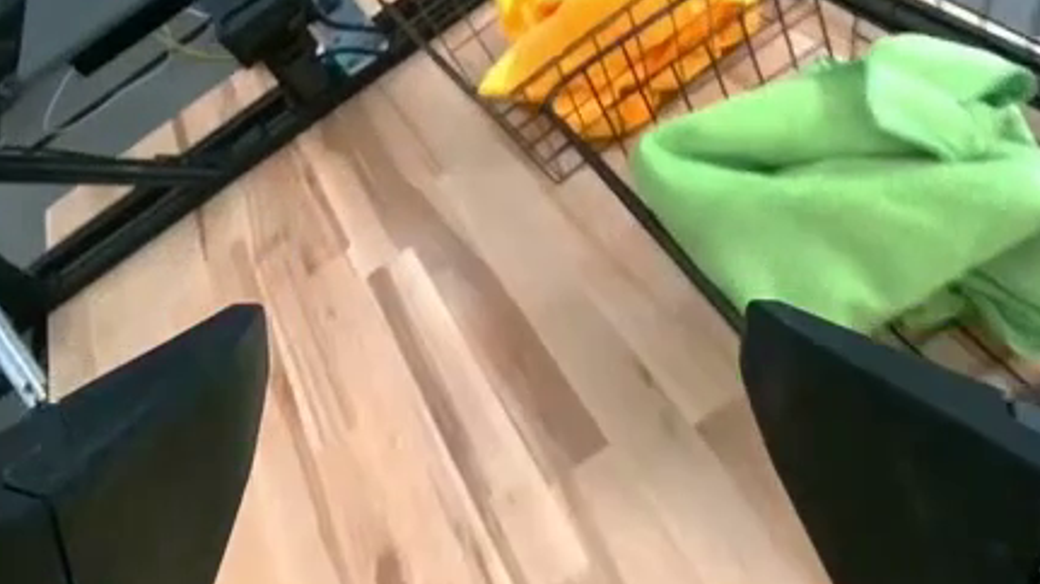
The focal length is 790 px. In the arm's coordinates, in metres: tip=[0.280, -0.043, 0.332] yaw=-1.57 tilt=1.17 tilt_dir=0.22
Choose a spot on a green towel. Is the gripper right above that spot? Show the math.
Green towel: at (857, 191)
Where the gripper would land: below the image
Error right in the image ≈ 0.084 m
Error up in the image ≈ 0.178 m
Image right, in the arm's axes = (cos(yaw), sin(yaw)) = (cos(-1.57), sin(-1.57)) = (0.001, -1.000)
Image up, in the arm's axes = (-sin(yaw), cos(yaw)) = (1.000, 0.001)
Move = error right × image right + error up × image up = 0.084 × (0.001, -1.000) + 0.178 × (1.000, 0.001) = (0.178, -0.084) m
New position = tip + move = (0.280, -0.043) + (0.178, -0.084) = (0.458, -0.127) m
Length of the move = √(0.178² + (-0.084)²) = 0.197 m
Lined up (within 0.02 m)? 0.197 ≥ 0.02, so no
